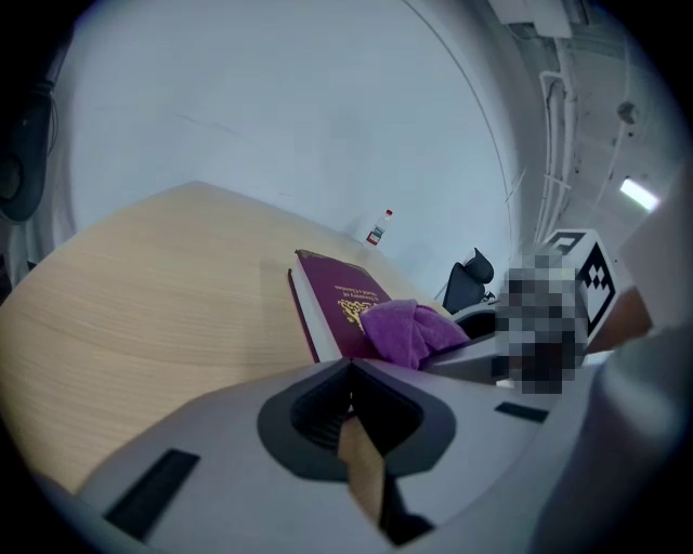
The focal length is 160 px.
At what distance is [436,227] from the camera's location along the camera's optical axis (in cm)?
114.4

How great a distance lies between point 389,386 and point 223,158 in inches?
31.62

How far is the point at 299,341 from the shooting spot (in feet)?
0.523

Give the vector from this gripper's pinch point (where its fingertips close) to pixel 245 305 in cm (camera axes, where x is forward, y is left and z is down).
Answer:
(4.9, 11.6, -2.1)

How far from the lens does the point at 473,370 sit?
0.099 m

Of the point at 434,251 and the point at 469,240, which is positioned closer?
the point at 434,251

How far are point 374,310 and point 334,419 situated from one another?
0.298ft

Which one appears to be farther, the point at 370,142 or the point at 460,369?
the point at 370,142

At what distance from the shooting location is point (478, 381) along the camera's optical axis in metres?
0.097

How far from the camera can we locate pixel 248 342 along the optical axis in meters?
0.127

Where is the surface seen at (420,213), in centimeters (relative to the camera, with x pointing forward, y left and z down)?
(100.5, -50.9, -42.1)

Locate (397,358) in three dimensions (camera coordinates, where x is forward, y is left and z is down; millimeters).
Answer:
(121, -43, 68)

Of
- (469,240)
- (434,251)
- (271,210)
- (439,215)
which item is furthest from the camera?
(469,240)

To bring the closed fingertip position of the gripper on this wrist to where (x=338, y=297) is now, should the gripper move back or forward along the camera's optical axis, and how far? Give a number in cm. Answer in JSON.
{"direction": "forward", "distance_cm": 7.7}

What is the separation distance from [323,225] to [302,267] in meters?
0.646

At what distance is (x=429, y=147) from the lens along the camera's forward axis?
29.60 inches

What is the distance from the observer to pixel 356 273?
0.287 metres

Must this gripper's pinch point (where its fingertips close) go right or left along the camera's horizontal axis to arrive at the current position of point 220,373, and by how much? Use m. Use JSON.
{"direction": "left", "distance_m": 0.099}

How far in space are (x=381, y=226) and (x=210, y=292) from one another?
2.572 feet

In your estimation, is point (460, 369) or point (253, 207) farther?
point (253, 207)

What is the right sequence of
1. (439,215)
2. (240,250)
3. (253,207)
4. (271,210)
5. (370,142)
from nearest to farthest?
(240,250), (253,207), (271,210), (370,142), (439,215)

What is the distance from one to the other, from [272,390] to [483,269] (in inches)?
51.51

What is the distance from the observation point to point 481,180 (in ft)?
3.478

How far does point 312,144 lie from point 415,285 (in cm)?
78.3

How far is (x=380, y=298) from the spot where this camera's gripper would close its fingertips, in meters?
0.147

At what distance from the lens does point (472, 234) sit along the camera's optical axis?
142.6 cm

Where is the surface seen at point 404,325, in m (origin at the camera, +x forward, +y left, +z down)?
(0.122, -0.047, 0.039)
